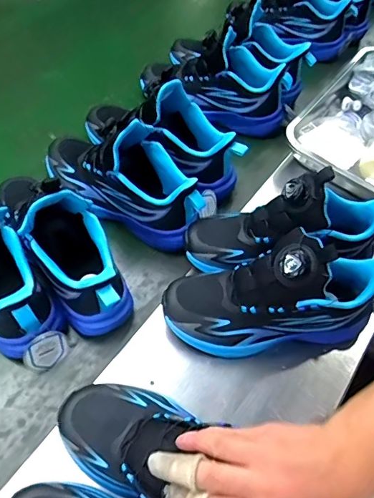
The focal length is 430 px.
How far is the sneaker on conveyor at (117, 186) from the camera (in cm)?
56.3
